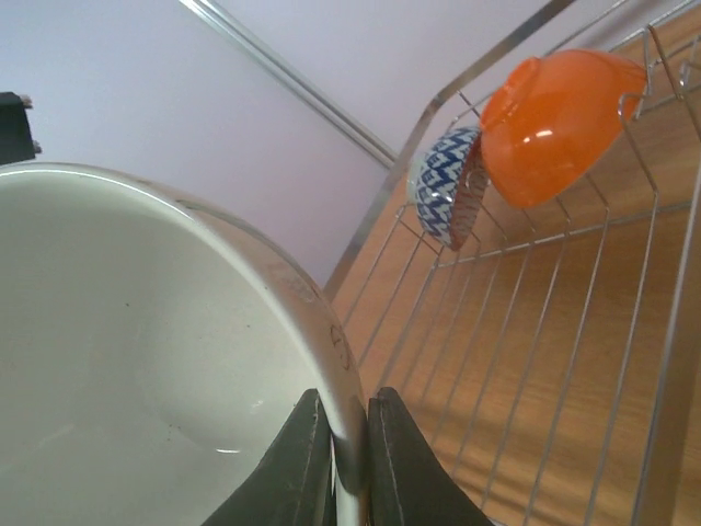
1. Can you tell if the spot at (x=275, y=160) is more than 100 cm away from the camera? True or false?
false
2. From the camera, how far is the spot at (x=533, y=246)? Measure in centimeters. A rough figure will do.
37 cm
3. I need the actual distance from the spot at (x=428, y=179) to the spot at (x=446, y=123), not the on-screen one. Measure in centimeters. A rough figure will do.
39 cm
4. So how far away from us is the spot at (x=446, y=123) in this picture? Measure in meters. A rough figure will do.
0.70 m
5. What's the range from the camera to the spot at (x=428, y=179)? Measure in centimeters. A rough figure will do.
36 cm
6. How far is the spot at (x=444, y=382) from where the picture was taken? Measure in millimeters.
365 mm
